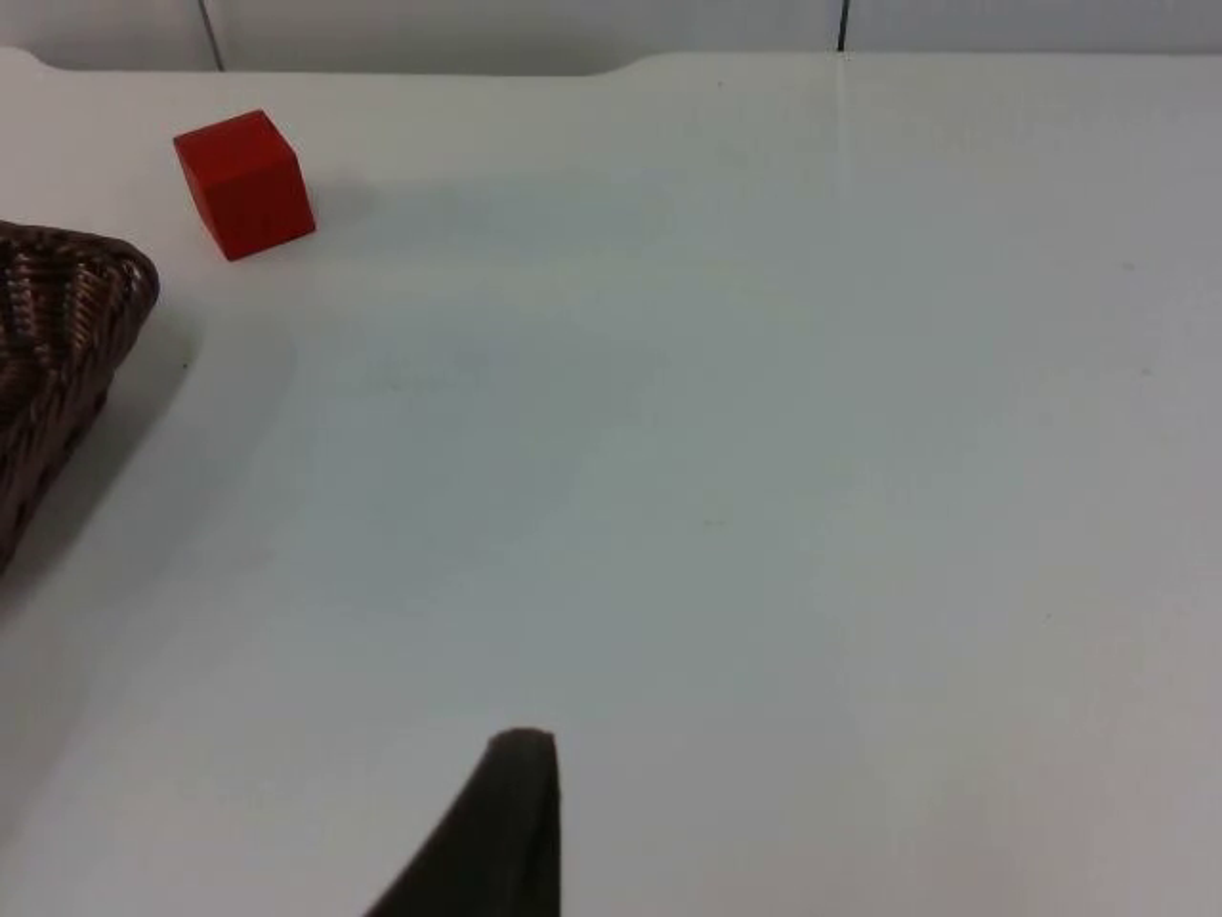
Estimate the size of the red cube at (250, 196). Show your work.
Physical span ≈ 6.6 cm
Endpoints: (225, 120), (267, 247)
Apparent span = √((267 - 225)² + (247 - 120)²) = 134 px
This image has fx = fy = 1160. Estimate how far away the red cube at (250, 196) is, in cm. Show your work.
Distance from the camera = focal length · physical span / apparent span = 1160 · 6.6 / 134 = 57.1 cm
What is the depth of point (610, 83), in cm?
71.1
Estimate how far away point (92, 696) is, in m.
0.443
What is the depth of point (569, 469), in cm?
51.0
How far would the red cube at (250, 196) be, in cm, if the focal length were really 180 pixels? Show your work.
Distance from the camera = focal length · physical span / apparent span = 180 · 6.6 / 134 = 8.9 cm
